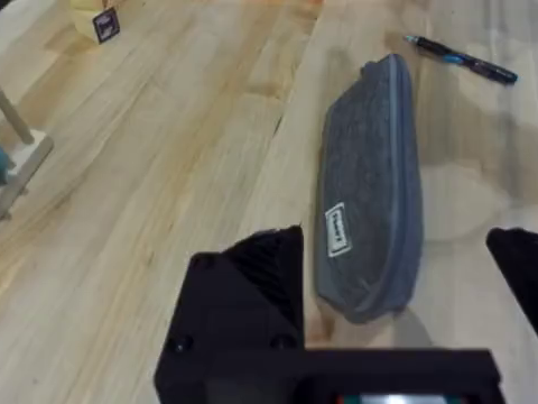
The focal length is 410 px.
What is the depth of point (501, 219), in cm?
38.1
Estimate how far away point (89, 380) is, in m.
0.26
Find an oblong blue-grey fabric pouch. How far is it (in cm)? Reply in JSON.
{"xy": [369, 214], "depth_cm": 27.0}
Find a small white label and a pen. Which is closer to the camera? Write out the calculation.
Small white label: at (336, 226), depth ≈ 29.3 cm
Pen: at (485, 69), depth ≈ 49.0 cm
Compare the depths: 29.3 < 49.0
Closer to the camera: small white label
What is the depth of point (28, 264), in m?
0.29
